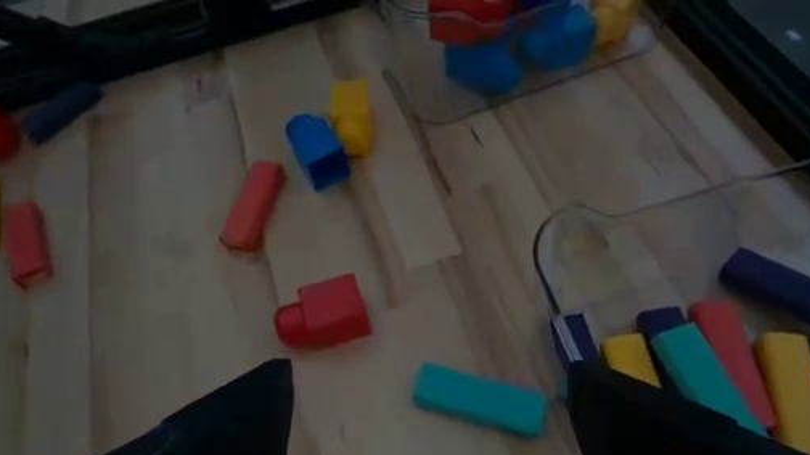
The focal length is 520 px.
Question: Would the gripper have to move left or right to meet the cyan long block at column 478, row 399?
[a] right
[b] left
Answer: a

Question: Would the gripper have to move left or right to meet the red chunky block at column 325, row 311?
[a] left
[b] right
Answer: a

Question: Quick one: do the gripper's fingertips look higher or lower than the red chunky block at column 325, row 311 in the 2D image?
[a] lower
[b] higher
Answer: a

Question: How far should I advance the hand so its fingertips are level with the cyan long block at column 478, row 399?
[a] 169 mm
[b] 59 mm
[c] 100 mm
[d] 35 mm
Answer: a

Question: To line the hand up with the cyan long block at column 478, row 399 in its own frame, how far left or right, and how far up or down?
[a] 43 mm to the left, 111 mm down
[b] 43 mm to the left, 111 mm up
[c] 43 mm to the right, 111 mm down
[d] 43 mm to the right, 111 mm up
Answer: c

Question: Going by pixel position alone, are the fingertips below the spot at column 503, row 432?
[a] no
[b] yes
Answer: a

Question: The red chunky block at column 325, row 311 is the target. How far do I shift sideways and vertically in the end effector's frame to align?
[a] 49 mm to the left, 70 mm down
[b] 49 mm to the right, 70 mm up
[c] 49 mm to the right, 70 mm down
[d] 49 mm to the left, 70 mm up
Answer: a

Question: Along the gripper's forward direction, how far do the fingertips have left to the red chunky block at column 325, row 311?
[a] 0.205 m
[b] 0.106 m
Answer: a

